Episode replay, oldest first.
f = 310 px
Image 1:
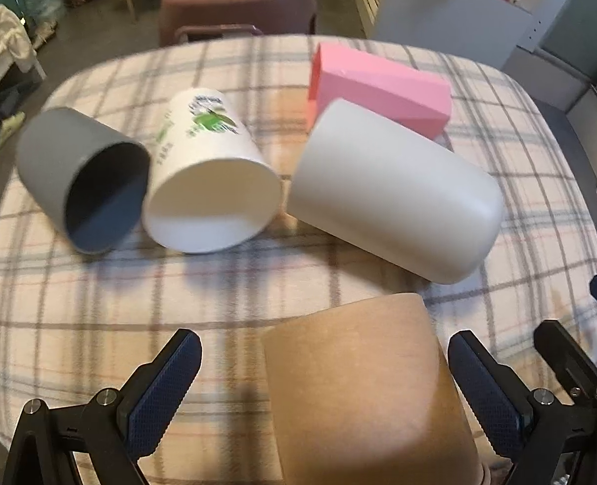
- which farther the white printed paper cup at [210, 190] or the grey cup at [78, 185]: the grey cup
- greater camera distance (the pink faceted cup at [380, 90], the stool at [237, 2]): the stool
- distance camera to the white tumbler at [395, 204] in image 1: 12.7 centimeters
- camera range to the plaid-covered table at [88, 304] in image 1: 16.0 centimeters
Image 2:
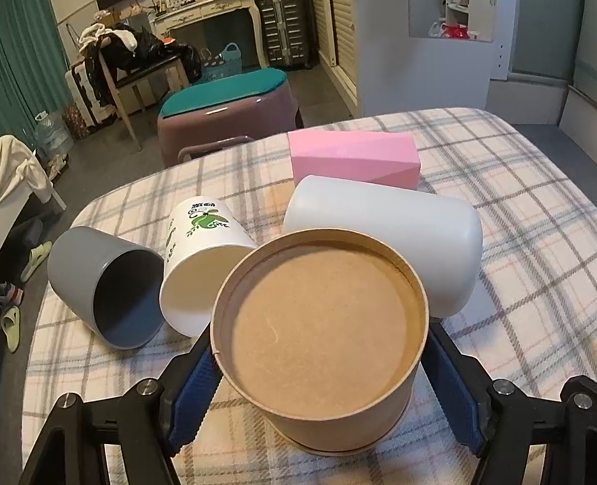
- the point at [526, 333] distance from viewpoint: 14.7 centimeters
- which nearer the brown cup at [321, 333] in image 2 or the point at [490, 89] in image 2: the brown cup at [321, 333] in image 2
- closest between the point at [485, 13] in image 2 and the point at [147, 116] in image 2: the point at [485, 13] in image 2
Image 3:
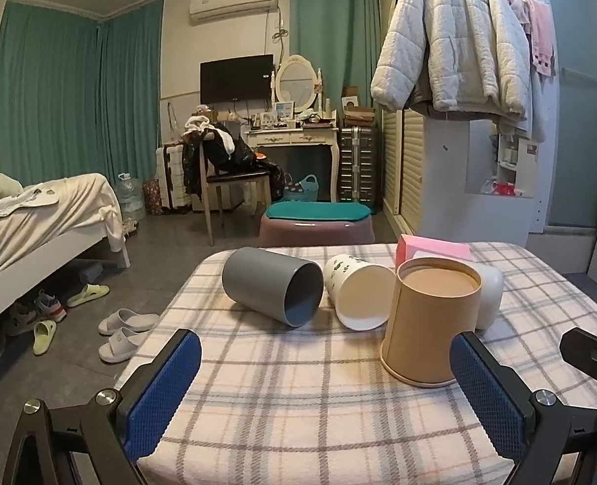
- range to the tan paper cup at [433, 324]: 20.4 centimeters
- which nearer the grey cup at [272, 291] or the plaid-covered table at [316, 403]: the plaid-covered table
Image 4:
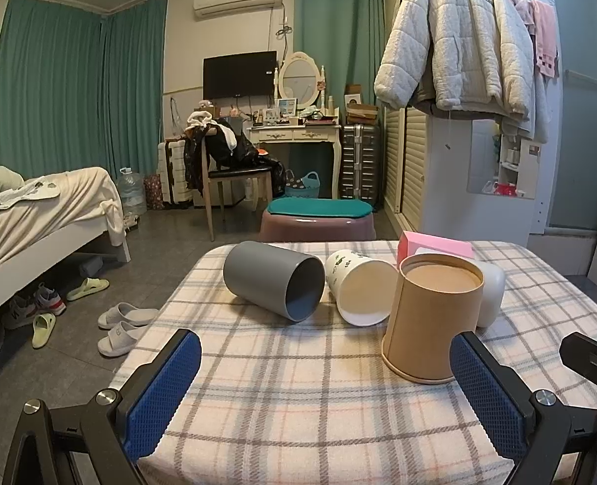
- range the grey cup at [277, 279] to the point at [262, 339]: 6.2 centimeters
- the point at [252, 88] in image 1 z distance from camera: 23.0 centimeters
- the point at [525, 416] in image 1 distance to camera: 5.2 centimeters
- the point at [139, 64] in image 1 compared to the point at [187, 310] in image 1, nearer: the point at [187, 310] in image 1
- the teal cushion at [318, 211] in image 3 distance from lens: 89.1 centimeters
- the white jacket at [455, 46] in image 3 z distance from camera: 83.0 centimeters
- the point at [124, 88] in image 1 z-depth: 23.3 centimeters
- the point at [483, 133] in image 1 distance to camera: 23.0 centimeters
